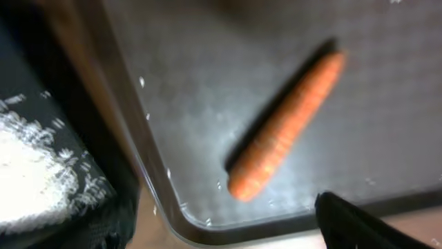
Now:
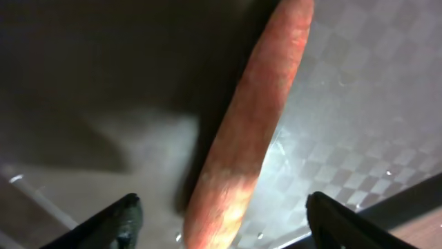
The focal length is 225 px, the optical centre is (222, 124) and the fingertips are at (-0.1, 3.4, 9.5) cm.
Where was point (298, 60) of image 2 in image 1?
[319, 105]
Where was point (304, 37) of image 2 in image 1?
[326, 89]
